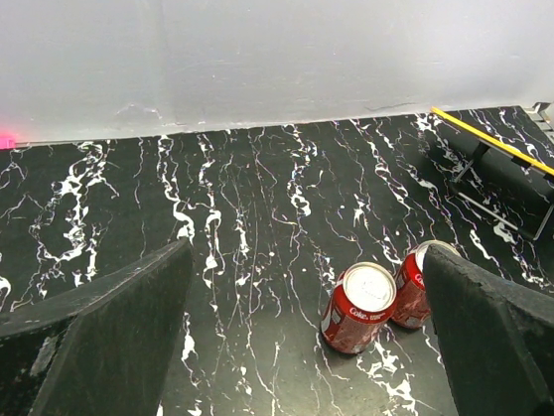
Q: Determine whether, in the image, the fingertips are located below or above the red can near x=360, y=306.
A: Above
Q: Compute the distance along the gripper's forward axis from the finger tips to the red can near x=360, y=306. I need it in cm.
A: Approximately 8.3cm
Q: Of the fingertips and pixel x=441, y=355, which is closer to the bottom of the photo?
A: Pixel x=441, y=355
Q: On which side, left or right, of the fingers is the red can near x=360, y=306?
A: Right
